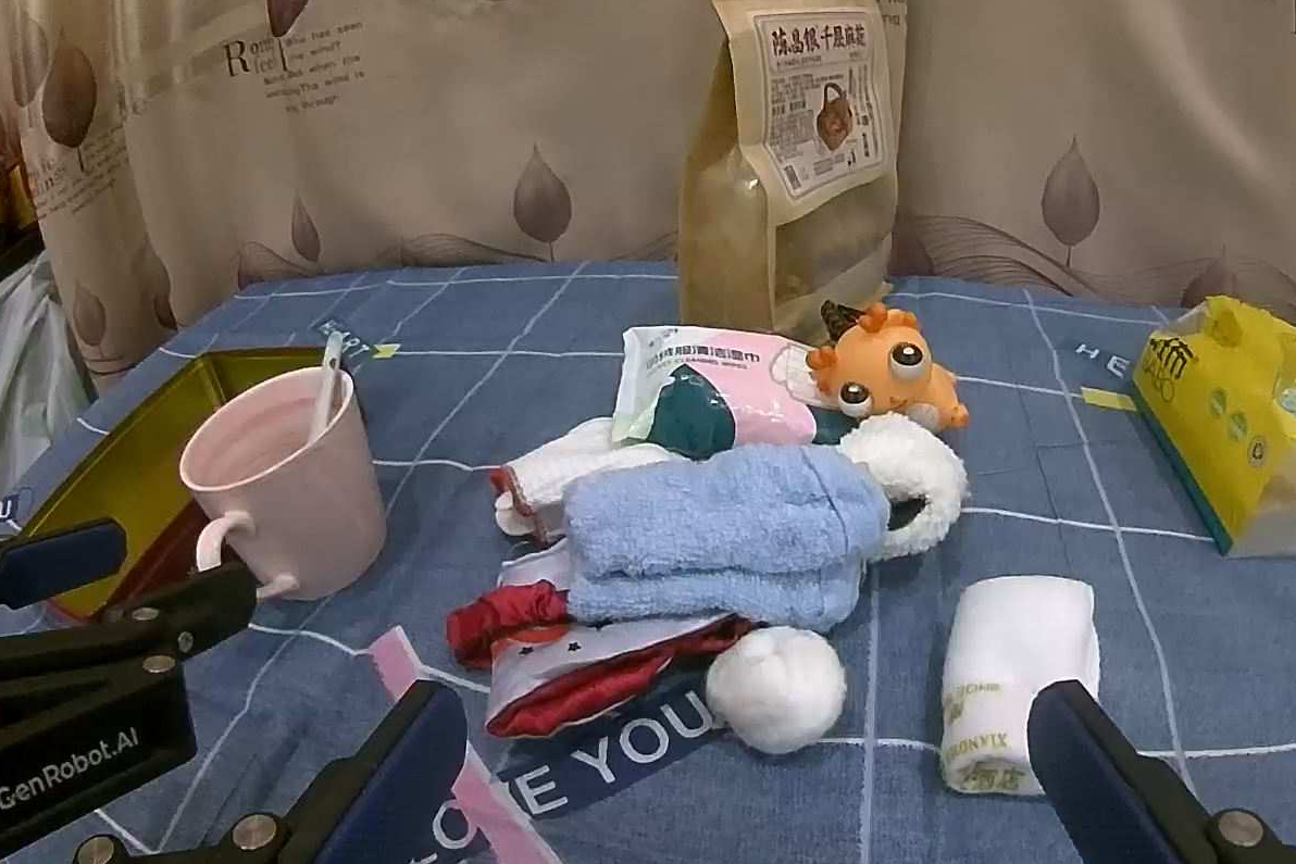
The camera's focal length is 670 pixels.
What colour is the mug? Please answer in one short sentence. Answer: The mug is pale pink.
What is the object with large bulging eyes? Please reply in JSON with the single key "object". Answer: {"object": "toy"}
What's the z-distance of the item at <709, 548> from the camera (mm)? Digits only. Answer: 219
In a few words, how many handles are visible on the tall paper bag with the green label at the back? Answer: No handles; its label is white.
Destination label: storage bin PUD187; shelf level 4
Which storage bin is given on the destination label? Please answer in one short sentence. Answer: The storage bin given is PUD187.
